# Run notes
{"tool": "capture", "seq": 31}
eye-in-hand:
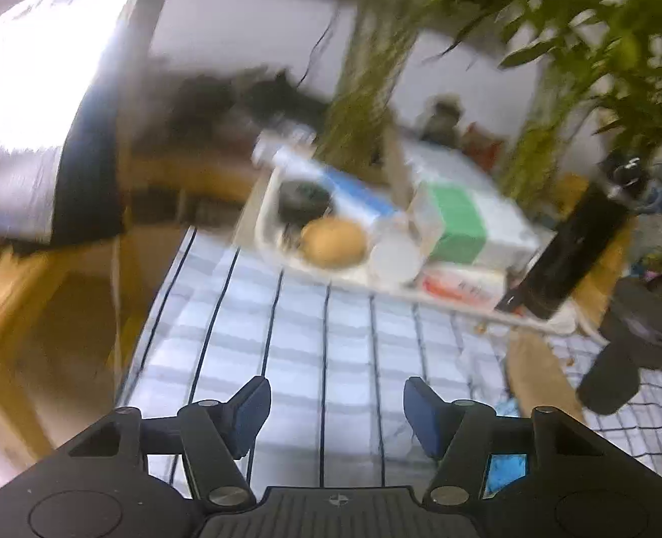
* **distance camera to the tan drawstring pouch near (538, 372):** 32.2 cm.
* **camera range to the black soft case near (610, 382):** 32.2 cm.
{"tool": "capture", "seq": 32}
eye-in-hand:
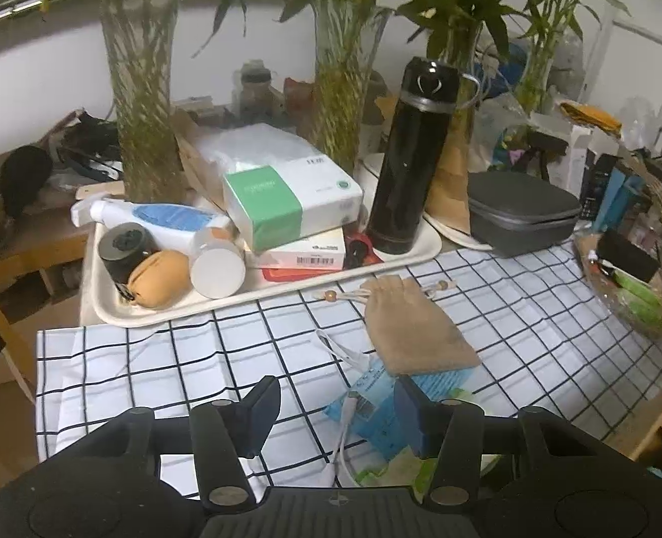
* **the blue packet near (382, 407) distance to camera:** 29.2 cm.
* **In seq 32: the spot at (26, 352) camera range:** 50.9 cm.
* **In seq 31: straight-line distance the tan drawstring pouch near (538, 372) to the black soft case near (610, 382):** 11.4 cm.
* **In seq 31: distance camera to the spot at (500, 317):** 39.9 cm.
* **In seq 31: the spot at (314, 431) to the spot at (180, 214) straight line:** 63.0 cm.
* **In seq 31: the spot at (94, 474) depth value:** 5.5 cm.
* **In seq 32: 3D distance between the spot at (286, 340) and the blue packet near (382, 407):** 11.3 cm.
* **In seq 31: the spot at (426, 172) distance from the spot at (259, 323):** 29.3 cm.
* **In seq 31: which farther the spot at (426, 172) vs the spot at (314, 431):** The spot at (426, 172).
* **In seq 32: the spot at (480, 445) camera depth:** 7.3 cm.
